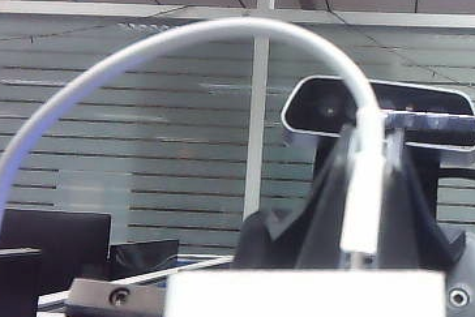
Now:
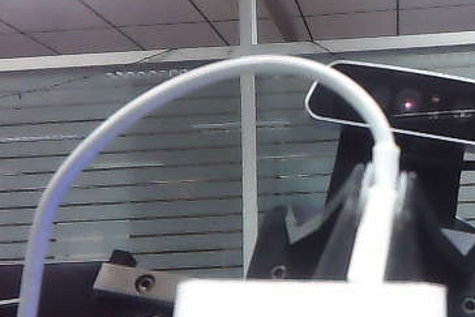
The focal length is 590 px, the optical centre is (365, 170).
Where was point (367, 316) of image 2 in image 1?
moved
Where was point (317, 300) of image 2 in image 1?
moved
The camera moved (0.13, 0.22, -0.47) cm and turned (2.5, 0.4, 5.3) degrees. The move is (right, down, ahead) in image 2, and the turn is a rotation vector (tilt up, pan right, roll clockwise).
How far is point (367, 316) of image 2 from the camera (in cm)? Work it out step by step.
Same point in image 1: it moved, so can't triangulate
Depth ≈ 8.8 cm
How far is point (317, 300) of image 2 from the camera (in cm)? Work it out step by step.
Same point in image 1: it moved, so can't triangulate
Depth ≈ 8.9 cm
